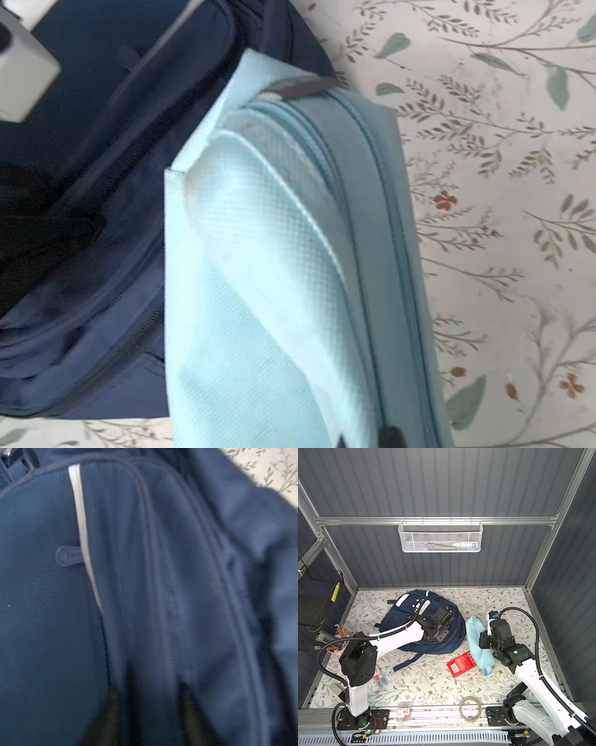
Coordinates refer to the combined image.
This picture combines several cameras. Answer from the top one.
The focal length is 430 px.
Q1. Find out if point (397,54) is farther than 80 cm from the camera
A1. No

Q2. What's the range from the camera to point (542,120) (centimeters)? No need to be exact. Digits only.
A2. 27

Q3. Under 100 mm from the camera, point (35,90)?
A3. No

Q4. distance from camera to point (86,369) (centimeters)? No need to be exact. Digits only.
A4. 25

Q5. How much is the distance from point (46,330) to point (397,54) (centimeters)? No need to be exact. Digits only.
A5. 28

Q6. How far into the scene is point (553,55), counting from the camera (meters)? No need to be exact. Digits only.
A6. 0.28

